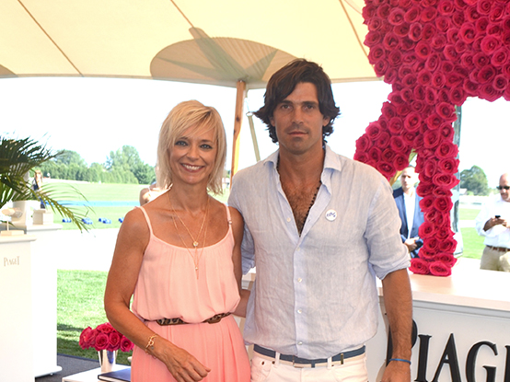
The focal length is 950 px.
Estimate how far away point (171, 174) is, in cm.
262.5
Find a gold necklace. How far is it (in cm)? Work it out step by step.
Position in the image: (194, 239)
Edge pixels: (168, 193), (198, 278)
Apparent span = sqrt((198 - 168)^2 + (278 - 193)^2) = 90 px
Real span: about 24.4 cm
Distance from the camera = focal length * real span / apparent span = 950 * 24.4 / 90 = 257.6 cm
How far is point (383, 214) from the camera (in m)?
2.670
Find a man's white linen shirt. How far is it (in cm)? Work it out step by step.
Position in the image: (317, 259)
Edge pixels: (305, 356), (330, 148)
Apparent span = sqrt((330 - 305)^2 + (356 - 148)^2) = 209 px
Real span: about 58.1 cm
Distance from the camera = focal length * real span / apparent span = 950 * 58.1 / 209 = 264.1 cm
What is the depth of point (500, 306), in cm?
299.9
